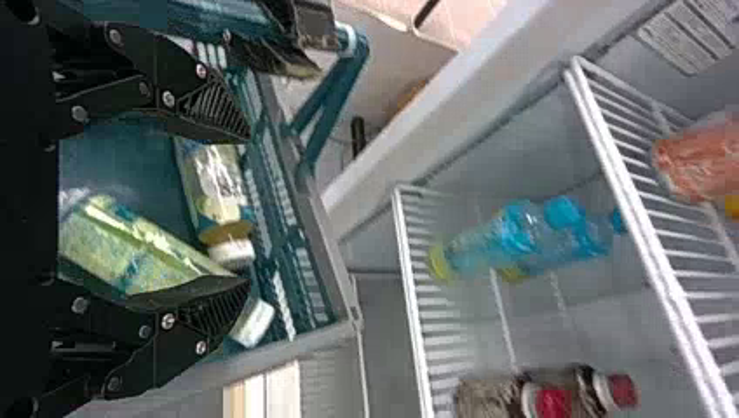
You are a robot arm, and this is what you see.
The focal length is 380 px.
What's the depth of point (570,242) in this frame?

Roughly 0.481 m

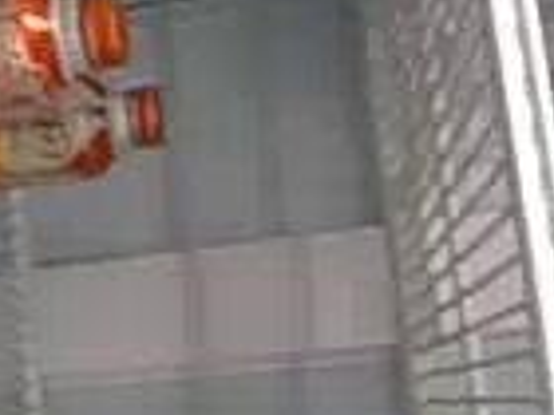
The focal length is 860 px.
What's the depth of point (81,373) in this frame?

Roughly 0.632 m

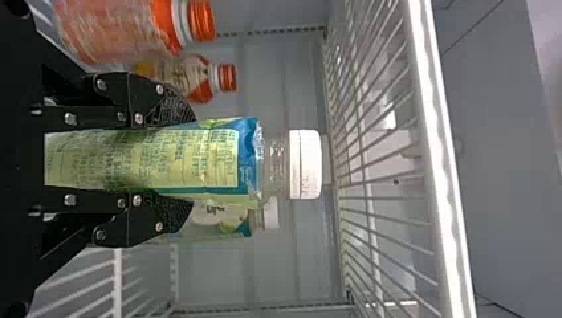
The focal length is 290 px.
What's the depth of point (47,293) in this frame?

Roughly 0.236 m

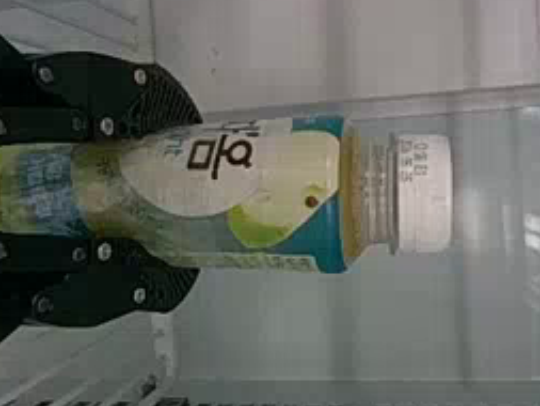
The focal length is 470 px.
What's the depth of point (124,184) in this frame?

Roughly 0.156 m

